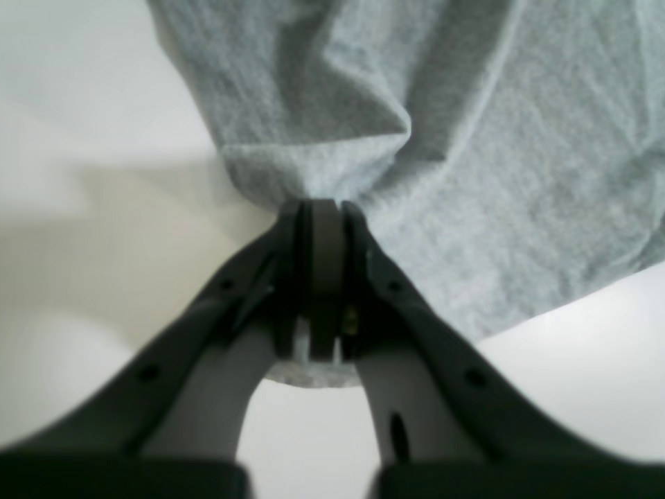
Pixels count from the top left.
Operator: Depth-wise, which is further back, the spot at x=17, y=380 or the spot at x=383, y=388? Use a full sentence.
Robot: For the spot at x=17, y=380 versus the spot at x=383, y=388, the deeper object is the spot at x=17, y=380.
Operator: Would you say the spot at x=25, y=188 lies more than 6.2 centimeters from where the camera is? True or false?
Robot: True
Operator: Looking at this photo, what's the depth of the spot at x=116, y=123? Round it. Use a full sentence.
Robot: The z-distance from the camera to the spot at x=116, y=123 is 16 centimeters.
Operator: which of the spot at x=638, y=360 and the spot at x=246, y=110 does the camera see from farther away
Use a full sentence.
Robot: Of the spot at x=638, y=360 and the spot at x=246, y=110, the one with the larger depth is the spot at x=638, y=360.
